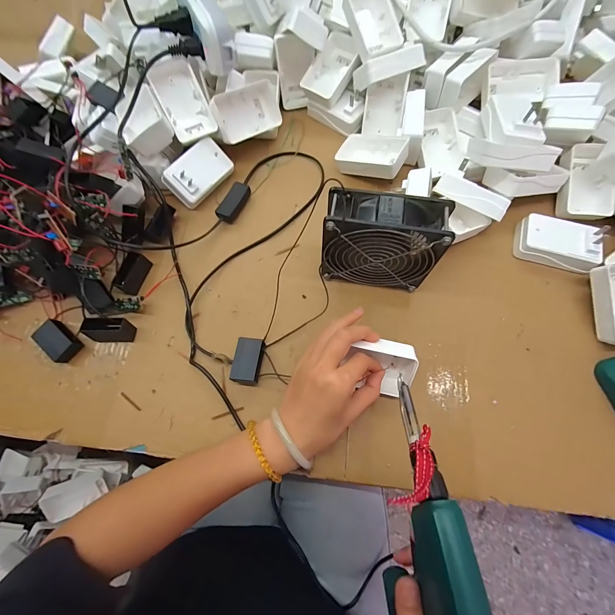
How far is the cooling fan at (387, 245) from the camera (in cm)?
32.8
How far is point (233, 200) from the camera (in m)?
0.399
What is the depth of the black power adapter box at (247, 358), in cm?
33.5
